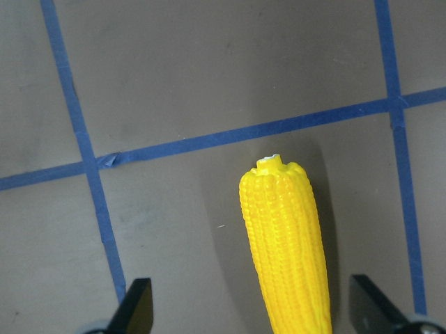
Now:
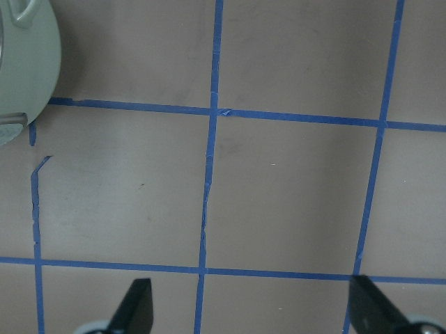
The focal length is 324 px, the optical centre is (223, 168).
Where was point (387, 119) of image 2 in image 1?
[403, 92]
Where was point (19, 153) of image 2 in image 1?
out of view
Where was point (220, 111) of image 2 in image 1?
[101, 161]
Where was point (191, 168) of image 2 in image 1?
[85, 268]
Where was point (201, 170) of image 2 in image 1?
[103, 268]
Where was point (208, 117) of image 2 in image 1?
[83, 177]
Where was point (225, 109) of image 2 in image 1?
[108, 156]
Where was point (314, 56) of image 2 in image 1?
[233, 19]
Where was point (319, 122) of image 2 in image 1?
[280, 132]
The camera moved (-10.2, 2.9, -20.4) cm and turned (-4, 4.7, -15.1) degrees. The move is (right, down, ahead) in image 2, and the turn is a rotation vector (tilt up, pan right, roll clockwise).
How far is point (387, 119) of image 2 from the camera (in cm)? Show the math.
Match in image 1: (403, 92)
Lens distortion: small
Without the rotation = (403, 92) rotated by (4, -4.7, 15.1) degrees = (388, 117)
Parallax in y = 117 - 119 = -2 px, too small to triangulate
Depth ≈ 45.1 cm
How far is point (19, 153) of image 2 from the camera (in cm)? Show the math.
Match in image 1: out of view, so can't triangulate
Depth ≈ 44.7 cm
